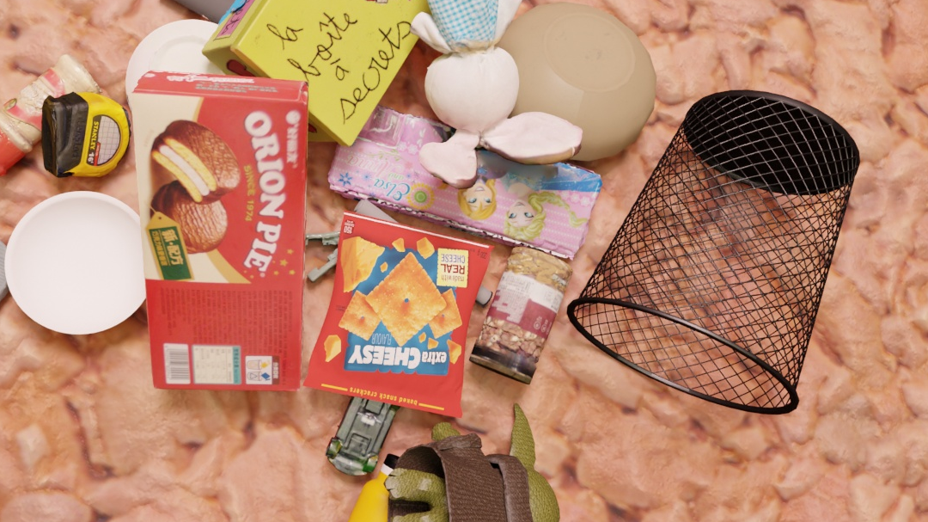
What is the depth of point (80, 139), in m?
0.607
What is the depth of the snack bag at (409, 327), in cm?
64.3
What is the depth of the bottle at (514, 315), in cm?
67.0
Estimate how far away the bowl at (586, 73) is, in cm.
67.8
